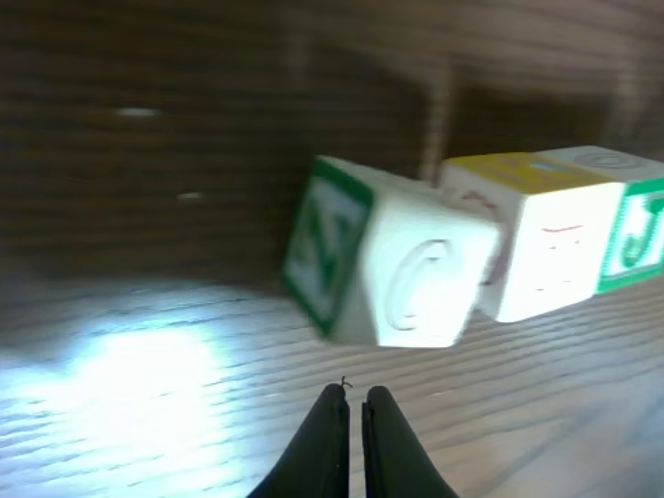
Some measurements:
1. Based on this photo, what's the distance between the nearly plain white wooden cube at pixel (388, 270) and the surface at (230, 197), in centimeters?
3.7 cm
2. How far off is the surface at (112, 234) from whoever took this picture, in centimeters?
8.7 cm
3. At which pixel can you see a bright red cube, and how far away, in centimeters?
Not visible
